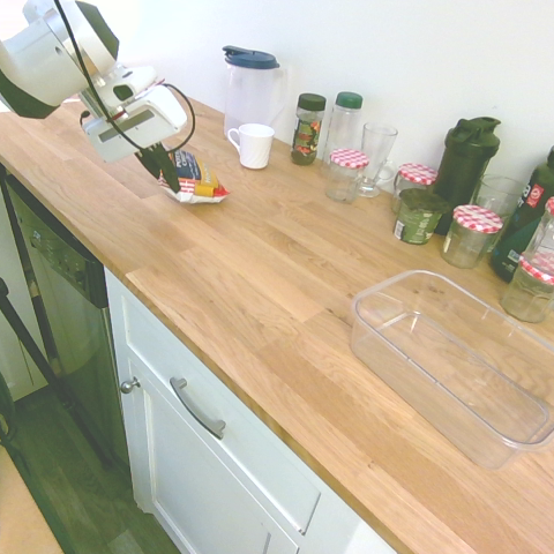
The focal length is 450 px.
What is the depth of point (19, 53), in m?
0.572
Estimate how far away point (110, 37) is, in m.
0.605
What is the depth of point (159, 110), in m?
0.695
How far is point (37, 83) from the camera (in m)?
0.587
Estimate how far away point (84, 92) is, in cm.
69.9
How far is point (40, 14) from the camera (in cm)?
62.5
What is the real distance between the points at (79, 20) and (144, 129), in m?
0.190
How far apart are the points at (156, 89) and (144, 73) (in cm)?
2.8
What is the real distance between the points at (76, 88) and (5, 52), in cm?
10.6
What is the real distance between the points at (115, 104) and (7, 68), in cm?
17.9
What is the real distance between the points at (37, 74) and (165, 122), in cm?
19.2
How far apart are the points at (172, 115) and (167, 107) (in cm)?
1.4
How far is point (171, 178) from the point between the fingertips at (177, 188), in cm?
3.0
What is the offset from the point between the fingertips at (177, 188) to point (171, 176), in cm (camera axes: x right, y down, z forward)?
-0.6, -1.8, -2.6
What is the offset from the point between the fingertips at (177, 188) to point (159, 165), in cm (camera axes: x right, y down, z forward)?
-2.4, -3.3, -4.1
